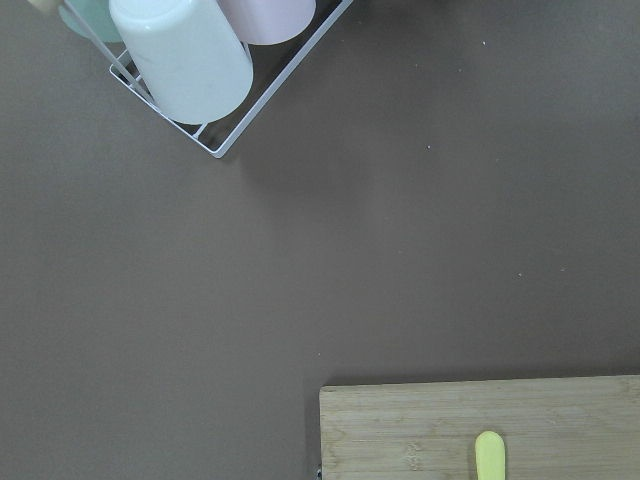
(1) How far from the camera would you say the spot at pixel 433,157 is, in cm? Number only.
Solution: 40.8
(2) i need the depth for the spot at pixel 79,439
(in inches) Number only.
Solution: 15.3
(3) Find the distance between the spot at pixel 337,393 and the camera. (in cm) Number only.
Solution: 37.1
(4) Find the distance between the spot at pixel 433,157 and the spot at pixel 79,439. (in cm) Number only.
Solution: 38.6
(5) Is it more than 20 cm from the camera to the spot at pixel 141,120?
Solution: yes
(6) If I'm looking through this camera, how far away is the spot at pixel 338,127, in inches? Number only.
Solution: 16.4
